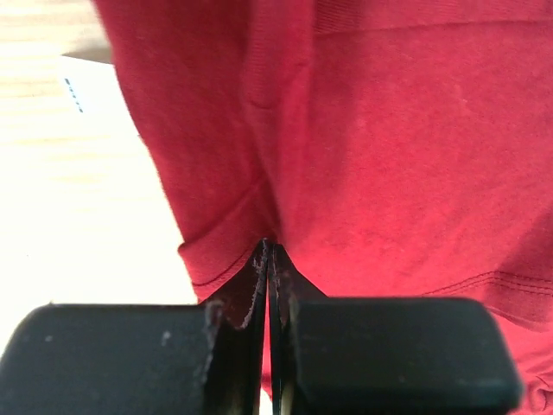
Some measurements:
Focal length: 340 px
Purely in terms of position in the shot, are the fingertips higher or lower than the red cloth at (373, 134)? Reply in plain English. The fingertips are lower in the shot.
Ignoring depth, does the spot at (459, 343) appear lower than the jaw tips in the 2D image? Yes.
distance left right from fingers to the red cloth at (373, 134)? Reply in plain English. The sideways correction needed to align the end effector with the red cloth is 39 mm to the right.
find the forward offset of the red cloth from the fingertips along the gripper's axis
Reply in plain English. The axial distance from the jaws to the red cloth is 18 mm.
